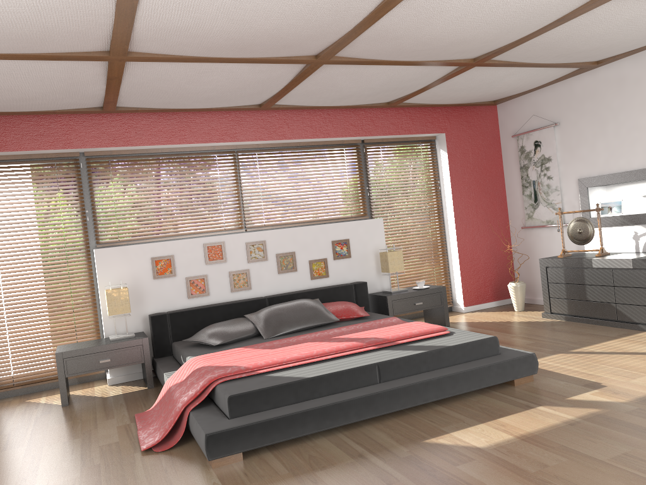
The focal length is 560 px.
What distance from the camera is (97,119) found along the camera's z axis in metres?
5.02

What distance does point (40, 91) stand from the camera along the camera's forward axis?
3.91 meters

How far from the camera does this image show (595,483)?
2.26 m

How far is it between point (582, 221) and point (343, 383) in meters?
3.38

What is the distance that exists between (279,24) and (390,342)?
2.13 metres

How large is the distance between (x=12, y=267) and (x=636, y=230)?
18.7 feet

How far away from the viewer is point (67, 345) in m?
4.71

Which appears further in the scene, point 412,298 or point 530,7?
point 412,298

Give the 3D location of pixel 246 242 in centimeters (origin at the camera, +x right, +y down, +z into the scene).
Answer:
(-74, 0, 542)

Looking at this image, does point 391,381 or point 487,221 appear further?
point 487,221

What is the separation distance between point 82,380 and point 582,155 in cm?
535

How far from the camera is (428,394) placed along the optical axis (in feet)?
10.9

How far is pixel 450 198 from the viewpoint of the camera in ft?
21.5

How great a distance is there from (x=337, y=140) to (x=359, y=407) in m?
3.62

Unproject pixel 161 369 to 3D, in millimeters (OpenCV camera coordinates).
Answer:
(-1275, 1006, 4426)

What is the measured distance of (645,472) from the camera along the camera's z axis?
2.31 m

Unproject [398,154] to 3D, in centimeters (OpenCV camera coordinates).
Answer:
(88, -103, 652)

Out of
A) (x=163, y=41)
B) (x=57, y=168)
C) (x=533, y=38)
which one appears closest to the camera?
(x=163, y=41)

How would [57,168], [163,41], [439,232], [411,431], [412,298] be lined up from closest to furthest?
[411,431] < [163,41] < [57,168] < [412,298] < [439,232]

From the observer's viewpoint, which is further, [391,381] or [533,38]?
[533,38]

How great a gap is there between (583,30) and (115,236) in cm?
426

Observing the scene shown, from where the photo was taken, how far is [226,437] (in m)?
2.84

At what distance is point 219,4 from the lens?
283 centimetres
